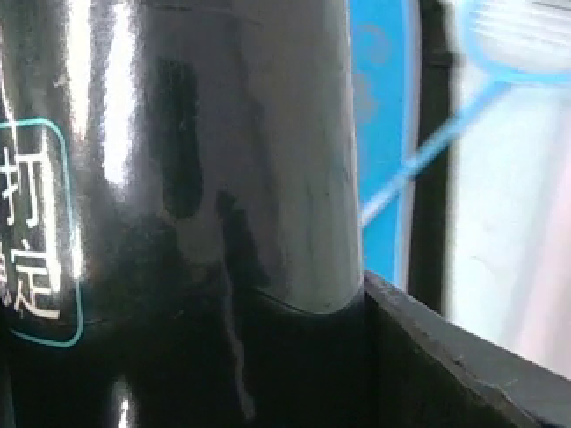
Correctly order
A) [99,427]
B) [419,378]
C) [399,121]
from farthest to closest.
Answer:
[399,121] → [419,378] → [99,427]

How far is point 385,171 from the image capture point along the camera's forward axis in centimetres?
54.1

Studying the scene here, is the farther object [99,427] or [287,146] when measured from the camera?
[287,146]

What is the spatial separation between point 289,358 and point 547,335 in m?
0.295

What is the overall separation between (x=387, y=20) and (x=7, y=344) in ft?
1.928

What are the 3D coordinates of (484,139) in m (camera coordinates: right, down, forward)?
(0.142, -0.054, 0.520)

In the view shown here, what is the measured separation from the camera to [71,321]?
0.099m

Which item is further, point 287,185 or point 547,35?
point 547,35

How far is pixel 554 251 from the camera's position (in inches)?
15.09

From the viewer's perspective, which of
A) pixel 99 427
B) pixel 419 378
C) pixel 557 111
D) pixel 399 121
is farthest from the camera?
pixel 399 121

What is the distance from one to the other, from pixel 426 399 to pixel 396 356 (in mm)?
12

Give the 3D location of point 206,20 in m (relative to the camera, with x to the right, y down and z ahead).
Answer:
(-0.011, -0.028, 0.097)

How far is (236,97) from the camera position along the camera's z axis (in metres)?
0.099

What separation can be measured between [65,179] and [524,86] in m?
0.482

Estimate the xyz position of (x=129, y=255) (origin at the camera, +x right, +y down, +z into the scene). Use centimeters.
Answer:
(-2.2, 0.6, 9.7)

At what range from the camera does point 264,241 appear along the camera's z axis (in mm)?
102

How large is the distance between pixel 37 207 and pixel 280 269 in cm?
3.8

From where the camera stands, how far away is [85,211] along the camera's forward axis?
0.097 m

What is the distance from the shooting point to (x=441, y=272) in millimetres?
472

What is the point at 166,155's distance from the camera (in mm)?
96

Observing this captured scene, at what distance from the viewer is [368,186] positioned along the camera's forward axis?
54.5 centimetres

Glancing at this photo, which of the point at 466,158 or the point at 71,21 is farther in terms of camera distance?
the point at 466,158

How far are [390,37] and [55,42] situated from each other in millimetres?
563
